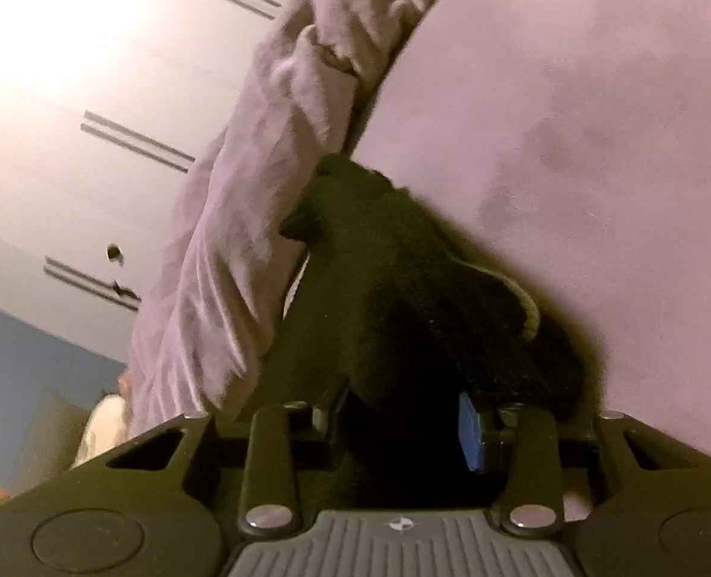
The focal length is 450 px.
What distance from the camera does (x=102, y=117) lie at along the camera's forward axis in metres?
1.723

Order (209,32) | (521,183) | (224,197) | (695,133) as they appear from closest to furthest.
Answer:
1. (695,133)
2. (521,183)
3. (224,197)
4. (209,32)

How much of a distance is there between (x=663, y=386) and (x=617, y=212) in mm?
63

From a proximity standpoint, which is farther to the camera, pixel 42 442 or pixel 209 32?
pixel 209 32

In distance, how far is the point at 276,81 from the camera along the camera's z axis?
0.454 metres

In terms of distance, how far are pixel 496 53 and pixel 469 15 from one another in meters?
0.093

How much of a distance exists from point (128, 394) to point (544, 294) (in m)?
0.928

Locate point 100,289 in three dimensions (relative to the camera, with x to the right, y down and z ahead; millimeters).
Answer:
(-1363, 13, 2101)

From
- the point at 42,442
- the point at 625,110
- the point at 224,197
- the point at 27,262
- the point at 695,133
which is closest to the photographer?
the point at 695,133

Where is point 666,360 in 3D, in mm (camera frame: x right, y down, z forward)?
(83, 20, 98)

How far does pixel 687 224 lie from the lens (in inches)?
4.02

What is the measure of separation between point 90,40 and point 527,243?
7.162ft

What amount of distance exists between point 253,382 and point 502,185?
39.7 cm

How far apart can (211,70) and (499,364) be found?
2.014m

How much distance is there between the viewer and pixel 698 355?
0.290 ft

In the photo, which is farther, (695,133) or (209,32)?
(209,32)

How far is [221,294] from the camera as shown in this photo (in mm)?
485

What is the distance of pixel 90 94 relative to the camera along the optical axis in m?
1.660

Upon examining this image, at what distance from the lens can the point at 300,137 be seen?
451 millimetres

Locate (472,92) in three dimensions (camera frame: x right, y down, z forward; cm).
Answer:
(7.1, -12.3, 25.3)

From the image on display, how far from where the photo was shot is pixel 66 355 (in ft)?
6.953

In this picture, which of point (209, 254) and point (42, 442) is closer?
point (209, 254)

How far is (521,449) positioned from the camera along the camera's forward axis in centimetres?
7.3
